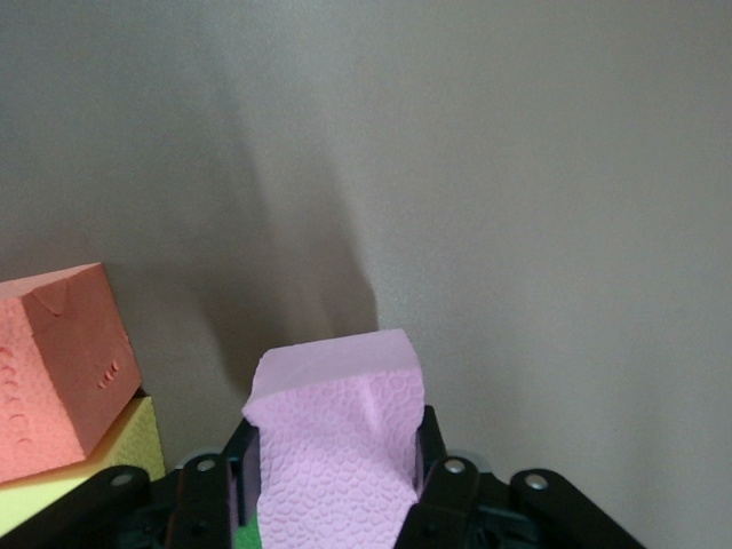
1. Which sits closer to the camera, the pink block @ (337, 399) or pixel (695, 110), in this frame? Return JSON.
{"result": "pink block @ (337, 399)"}
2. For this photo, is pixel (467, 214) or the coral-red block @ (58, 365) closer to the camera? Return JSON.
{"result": "coral-red block @ (58, 365)"}
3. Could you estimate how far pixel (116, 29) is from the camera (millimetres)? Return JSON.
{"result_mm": 175}
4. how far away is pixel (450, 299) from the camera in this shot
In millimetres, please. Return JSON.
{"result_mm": 226}
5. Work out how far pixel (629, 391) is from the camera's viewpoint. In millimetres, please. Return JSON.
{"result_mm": 260}
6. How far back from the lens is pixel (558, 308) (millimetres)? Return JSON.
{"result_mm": 239}
